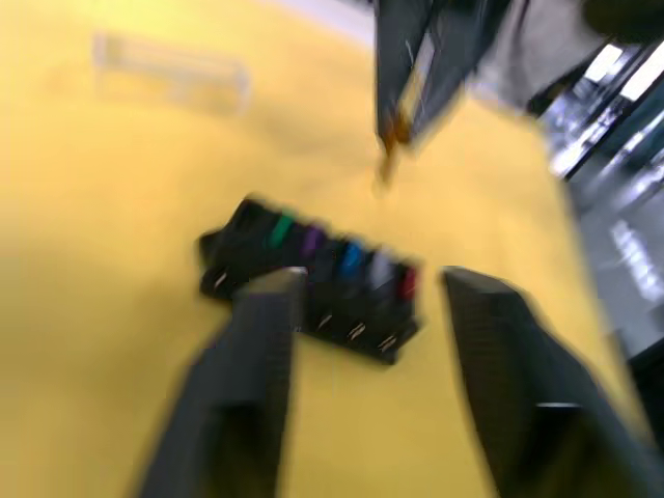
camera depth of the surface at x=492, y=280 (inches) = 3.4
range offset the surface at x=333, y=246 behind the surface at x=463, y=335 (inches) = 3.8
deeper of the surface at x=98, y=89 and the surface at x=415, y=298 = surface at x=98, y=89
estimated depth of the surface at x=236, y=274 (inches) = 6.6
dist the surface at x=463, y=335 to the surface at x=341, y=309 (inches) = 3.4
measured depth of the surface at x=341, y=309 (inches) = 6.7
